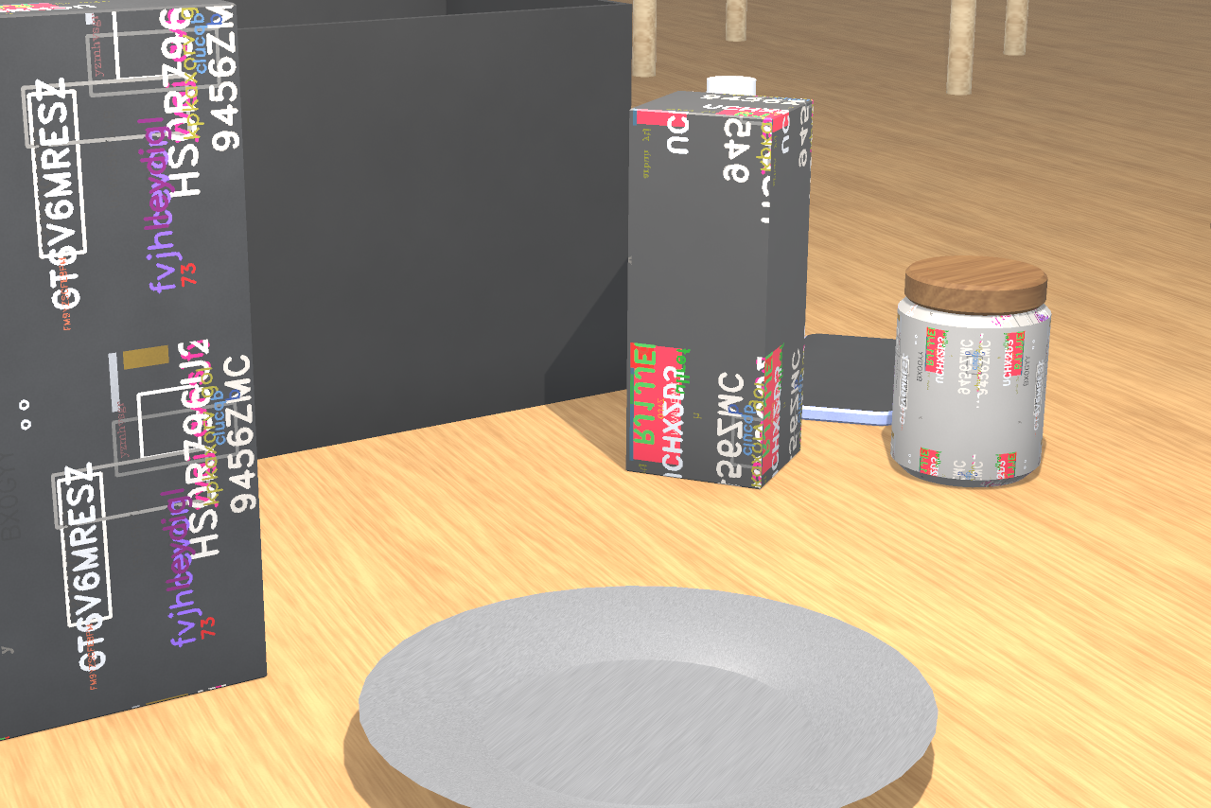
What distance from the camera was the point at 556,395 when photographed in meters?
1.15

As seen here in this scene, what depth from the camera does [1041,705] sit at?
0.78 m

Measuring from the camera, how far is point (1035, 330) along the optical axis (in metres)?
1.00

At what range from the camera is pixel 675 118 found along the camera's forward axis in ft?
3.20

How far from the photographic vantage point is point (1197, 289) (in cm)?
142.1

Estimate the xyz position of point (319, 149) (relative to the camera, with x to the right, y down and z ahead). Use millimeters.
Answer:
(-145, -128, 1028)

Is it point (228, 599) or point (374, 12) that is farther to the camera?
point (374, 12)

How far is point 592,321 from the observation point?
1151 millimetres

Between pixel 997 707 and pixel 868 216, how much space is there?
92.2cm

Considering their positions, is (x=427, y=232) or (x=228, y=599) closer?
(x=228, y=599)

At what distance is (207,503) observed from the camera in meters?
0.76

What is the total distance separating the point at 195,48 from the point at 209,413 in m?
0.13

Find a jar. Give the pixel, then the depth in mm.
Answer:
[971, 371], 993 mm

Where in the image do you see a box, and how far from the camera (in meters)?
(717,285), 0.989 meters

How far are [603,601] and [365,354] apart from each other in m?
0.29

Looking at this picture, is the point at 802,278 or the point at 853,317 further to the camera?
the point at 853,317

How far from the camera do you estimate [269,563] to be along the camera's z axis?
912 mm

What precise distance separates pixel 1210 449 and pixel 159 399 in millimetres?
589

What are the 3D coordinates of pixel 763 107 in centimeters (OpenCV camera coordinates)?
(7.7, -14.4, 98.8)
